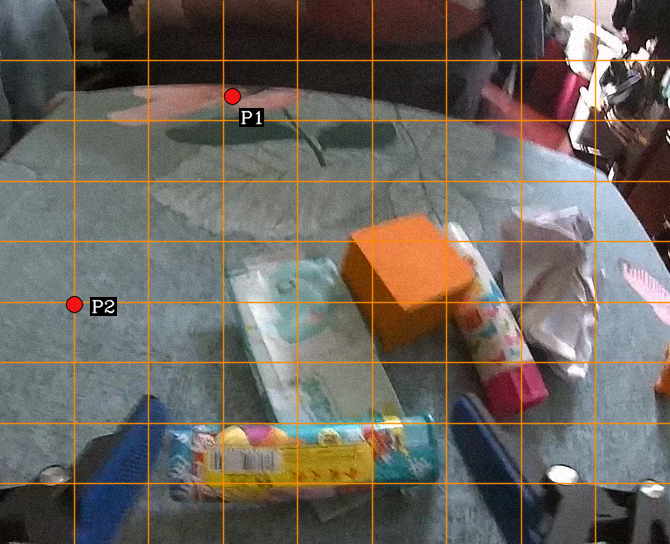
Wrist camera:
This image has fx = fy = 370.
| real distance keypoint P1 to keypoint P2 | 0.21 metres. |
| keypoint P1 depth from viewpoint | 0.27 metres. |
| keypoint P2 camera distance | 0.13 metres. |
